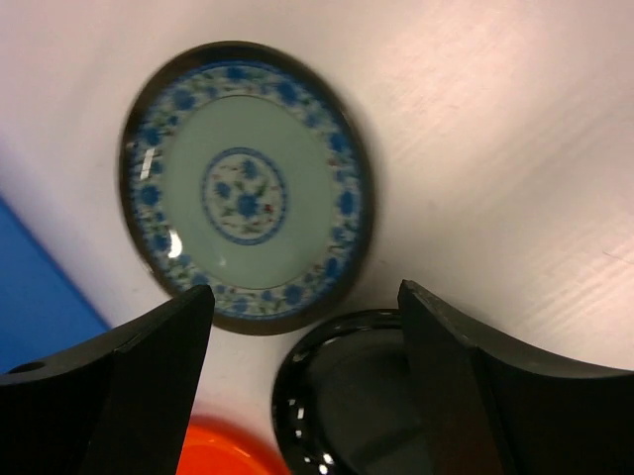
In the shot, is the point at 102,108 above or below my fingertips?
above
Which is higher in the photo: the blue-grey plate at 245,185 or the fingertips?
the blue-grey plate at 245,185
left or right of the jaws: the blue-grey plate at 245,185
left
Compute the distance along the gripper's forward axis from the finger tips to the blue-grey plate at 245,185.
around 7.8 centimeters
